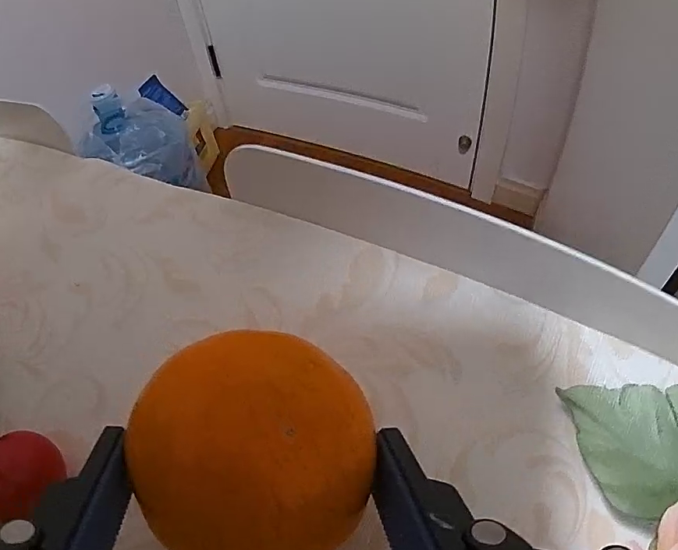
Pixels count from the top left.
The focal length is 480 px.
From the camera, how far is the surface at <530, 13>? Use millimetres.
796 mm.
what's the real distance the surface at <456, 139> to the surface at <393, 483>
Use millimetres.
1150 mm.
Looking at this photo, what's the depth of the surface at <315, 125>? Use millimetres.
1318 mm.
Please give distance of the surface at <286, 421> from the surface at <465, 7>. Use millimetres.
1000 mm.
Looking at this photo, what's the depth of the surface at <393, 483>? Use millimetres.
97 mm.
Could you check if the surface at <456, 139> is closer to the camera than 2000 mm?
Yep.
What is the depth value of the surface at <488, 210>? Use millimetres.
1223 mm.
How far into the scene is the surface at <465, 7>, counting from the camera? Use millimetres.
855 mm.
